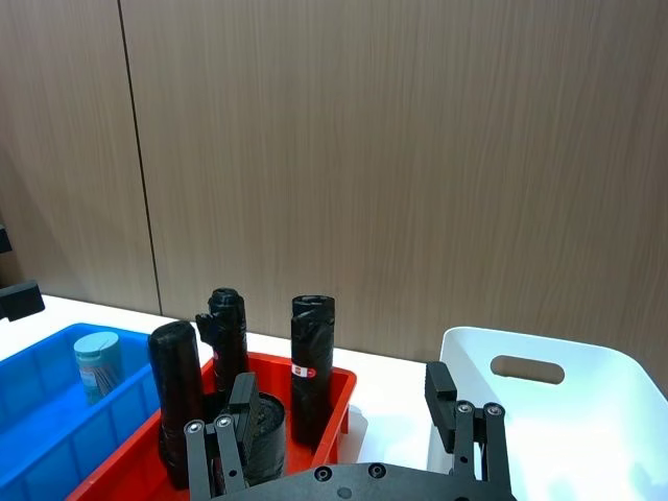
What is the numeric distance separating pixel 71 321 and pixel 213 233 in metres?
0.309

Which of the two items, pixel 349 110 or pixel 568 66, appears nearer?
pixel 568 66

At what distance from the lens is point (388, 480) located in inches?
4.08

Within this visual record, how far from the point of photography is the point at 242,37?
54.9cm

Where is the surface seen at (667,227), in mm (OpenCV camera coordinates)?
(382, -28, 464)

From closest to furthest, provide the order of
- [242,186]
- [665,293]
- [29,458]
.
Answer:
[29,458] < [665,293] < [242,186]

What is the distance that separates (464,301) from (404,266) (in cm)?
9.5

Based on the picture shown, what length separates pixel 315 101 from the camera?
0.546 meters

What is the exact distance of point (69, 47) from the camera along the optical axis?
62.5 cm

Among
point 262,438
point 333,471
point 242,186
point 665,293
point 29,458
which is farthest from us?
point 242,186

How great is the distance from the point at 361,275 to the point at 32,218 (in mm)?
625

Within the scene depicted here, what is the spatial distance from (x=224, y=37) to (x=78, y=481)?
548 millimetres

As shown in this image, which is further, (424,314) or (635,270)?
(424,314)

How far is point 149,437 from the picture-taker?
0.378 meters

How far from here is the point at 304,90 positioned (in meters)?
0.546

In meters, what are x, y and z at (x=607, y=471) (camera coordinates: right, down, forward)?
(0.282, 0.225, 0.416)

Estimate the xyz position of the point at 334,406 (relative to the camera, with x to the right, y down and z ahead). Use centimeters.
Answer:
(0.3, 17.5, 46.1)

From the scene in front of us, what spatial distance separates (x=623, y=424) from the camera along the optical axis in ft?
1.363

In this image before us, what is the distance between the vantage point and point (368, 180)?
0.556m

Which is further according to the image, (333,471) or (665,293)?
(665,293)

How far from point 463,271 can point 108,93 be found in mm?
598

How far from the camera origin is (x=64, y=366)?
1.761 ft

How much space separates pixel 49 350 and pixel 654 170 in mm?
752
